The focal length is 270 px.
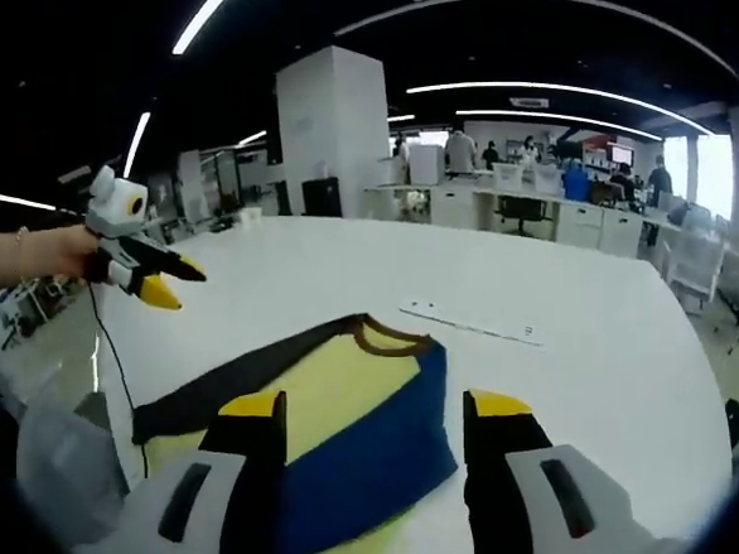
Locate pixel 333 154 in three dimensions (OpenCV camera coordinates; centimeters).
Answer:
(-40.1, -135.1, 272.2)

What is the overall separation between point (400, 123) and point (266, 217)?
6.224 m

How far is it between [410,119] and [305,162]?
4.642m

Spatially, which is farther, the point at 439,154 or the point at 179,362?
the point at 439,154

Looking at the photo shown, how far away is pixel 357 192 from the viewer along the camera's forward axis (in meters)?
2.976

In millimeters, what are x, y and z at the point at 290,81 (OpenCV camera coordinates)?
(-1000, -2450, 2590)

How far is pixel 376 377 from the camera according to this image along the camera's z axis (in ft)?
1.162

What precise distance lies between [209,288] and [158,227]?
5.544 metres

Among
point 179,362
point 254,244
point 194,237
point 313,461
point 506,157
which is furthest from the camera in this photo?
point 506,157

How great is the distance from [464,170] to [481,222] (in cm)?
177.3

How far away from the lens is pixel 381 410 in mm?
300

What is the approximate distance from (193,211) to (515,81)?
23.490ft

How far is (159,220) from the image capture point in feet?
14.705

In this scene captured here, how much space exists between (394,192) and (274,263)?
289.1cm

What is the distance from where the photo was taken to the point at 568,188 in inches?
65.44

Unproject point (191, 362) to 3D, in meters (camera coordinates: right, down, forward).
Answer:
(-0.333, 0.159, 0.399)

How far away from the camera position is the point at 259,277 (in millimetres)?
736

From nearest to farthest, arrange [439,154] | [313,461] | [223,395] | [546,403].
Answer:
1. [313,461]
2. [546,403]
3. [223,395]
4. [439,154]

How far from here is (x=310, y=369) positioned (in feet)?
1.236

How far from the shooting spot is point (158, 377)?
35.4 cm

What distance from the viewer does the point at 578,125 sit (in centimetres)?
465.4

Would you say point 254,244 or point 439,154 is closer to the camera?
point 254,244

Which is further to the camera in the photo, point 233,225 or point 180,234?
point 180,234
